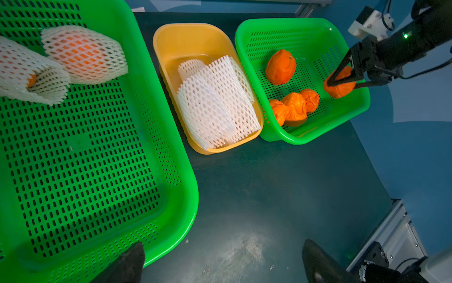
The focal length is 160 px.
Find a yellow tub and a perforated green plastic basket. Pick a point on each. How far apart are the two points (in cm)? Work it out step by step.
Yellow tub: at (182, 41), depth ≈ 32.5 cm
Perforated green plastic basket: at (309, 37), depth ≈ 44.7 cm
Difference in the image plane ≈ 34.0 cm
Depth difference = 44.7 − 32.5 = 12.2 cm
Straight-line distance = √(difference in the image plane² + depth difference²) = √(34.0² + 12.2²) = 36.1 cm
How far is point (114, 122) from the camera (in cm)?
28.1
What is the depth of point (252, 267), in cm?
31.5
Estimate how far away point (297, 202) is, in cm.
39.0
